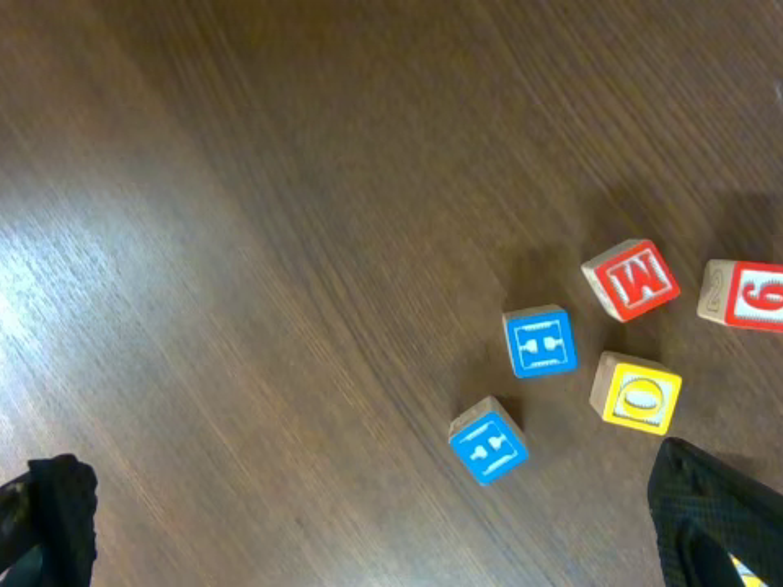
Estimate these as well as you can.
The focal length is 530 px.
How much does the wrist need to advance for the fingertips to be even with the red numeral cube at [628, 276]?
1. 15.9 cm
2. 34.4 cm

1

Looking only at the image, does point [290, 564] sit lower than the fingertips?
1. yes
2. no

1

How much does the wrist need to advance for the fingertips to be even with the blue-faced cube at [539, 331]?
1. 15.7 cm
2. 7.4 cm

1

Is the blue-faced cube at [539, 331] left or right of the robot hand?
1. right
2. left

1

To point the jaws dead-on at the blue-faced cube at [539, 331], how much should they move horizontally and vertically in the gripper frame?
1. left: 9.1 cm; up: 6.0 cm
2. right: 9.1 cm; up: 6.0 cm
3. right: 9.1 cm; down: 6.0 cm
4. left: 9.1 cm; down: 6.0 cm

3

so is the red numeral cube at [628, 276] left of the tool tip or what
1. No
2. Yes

1

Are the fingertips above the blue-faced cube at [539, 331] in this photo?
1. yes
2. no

2

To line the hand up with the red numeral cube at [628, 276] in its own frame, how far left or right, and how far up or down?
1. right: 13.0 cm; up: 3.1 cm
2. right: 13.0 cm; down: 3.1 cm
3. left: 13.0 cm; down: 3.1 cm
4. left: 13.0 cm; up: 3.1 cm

2

